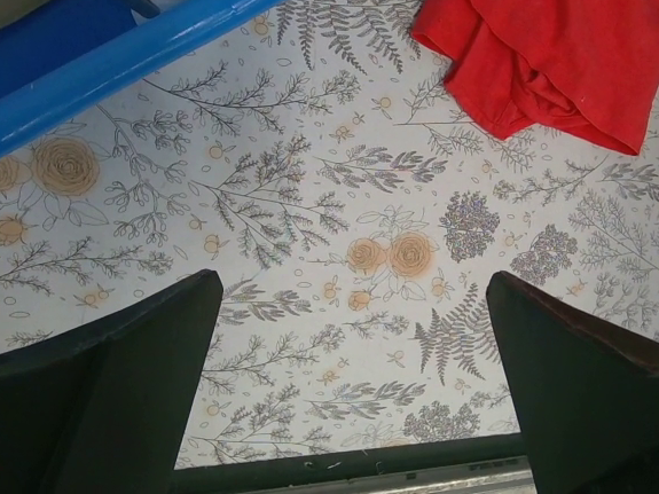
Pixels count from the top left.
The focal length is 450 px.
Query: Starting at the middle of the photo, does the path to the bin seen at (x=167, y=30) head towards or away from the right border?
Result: Away from
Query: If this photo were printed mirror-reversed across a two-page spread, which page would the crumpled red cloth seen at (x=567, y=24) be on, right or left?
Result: Left
